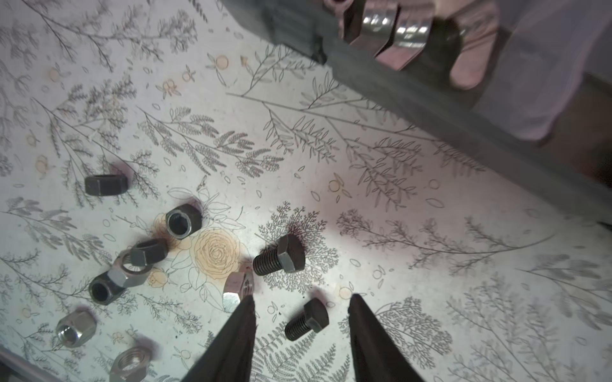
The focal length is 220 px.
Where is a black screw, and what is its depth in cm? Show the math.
Position in the image: (313, 319)
Edge pixels: (287, 338), (325, 307)
Span in the image = sqrt((325 - 287)^2 + (338 - 307)^2) = 49 px
Physical span ≈ 3.4 cm
Depth = focal length * physical span / span in the image = 220 * 3.4 / 49 = 15.3 cm
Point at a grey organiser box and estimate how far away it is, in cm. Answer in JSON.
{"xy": [294, 23], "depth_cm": 9.1}
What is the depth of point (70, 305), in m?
0.189
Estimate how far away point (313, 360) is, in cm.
16.3
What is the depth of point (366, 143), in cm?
13.8
